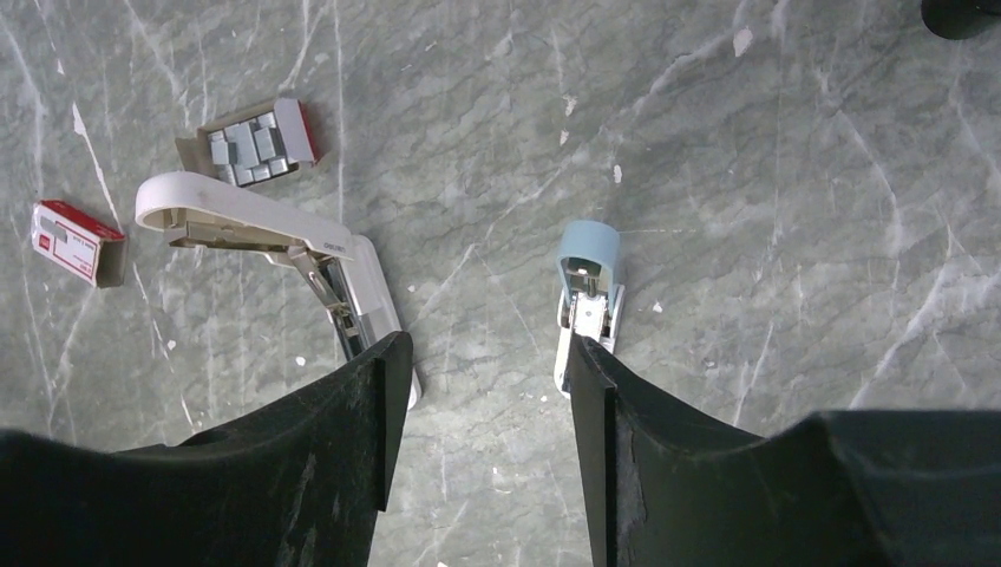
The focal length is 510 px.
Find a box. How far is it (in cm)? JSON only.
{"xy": [74, 241], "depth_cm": 35.0}
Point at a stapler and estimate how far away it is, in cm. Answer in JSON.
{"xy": [207, 213], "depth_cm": 19.8}
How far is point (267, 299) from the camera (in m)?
0.33
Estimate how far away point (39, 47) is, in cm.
34.8
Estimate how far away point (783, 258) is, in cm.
23.0
